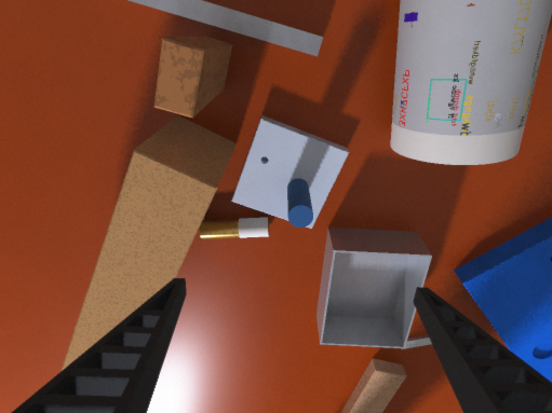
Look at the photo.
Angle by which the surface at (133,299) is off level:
0 degrees
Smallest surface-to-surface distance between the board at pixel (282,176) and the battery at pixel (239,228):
0.5 cm
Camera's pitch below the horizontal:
64 degrees
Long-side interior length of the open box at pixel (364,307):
8.5 cm
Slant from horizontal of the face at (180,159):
90 degrees
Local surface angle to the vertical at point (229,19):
90 degrees
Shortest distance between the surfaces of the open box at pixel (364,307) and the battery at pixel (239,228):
4.4 cm
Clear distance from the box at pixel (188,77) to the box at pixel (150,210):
2.5 cm
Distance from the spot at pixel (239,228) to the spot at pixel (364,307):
13.3 cm
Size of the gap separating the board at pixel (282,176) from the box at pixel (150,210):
1.0 cm
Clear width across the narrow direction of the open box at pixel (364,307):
6.4 cm
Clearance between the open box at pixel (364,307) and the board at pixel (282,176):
1.4 cm
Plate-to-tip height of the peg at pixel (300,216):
4.2 cm
